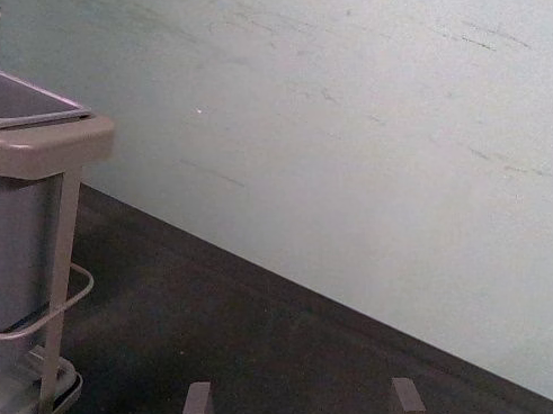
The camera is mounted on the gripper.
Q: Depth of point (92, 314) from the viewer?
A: 12.6 in
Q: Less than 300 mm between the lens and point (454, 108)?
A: No
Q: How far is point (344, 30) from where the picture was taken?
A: 24.9 in
